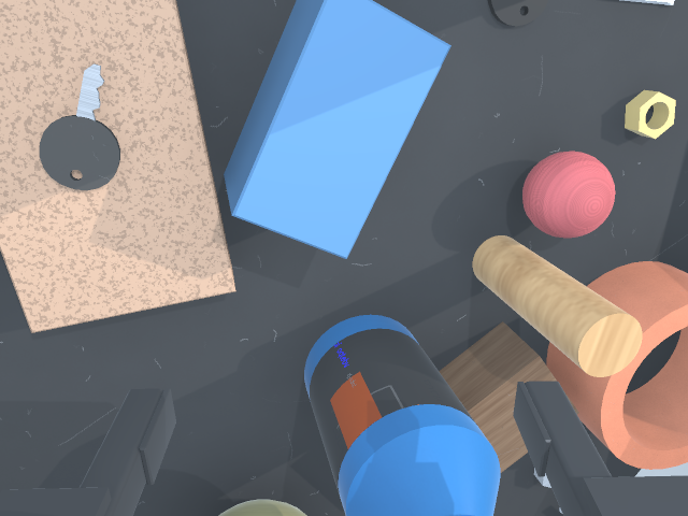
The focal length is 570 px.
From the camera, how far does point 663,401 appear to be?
333 millimetres

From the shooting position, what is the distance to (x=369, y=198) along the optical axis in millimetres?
197

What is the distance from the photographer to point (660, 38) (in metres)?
0.27

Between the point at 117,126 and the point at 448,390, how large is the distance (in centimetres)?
16.4

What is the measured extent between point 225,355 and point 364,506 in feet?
0.35

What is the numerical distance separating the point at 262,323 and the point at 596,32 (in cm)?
20.4

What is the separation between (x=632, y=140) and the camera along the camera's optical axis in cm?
28.6

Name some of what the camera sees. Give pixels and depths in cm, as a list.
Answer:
- cylinder (559, 306): 22.4 cm
- nut (659, 115): 27.9 cm
- box (330, 120): 18.4 cm
- bottle (396, 426): 20.8 cm
- ball (569, 195): 24.6 cm
- key (82, 142): 20.1 cm

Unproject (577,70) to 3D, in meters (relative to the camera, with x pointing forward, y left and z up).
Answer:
(0.266, -0.108, 0.087)

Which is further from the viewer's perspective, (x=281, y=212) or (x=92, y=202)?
(x=92, y=202)

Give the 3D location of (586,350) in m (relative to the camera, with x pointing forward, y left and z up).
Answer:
(0.210, -0.089, -0.034)

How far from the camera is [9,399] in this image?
0.846 feet

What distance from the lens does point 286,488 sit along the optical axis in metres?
0.31

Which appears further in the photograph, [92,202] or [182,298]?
[182,298]

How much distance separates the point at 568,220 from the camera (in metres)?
0.25

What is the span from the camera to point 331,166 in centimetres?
19.0

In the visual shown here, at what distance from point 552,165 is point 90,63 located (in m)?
0.19

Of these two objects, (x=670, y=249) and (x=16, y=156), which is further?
(x=670, y=249)
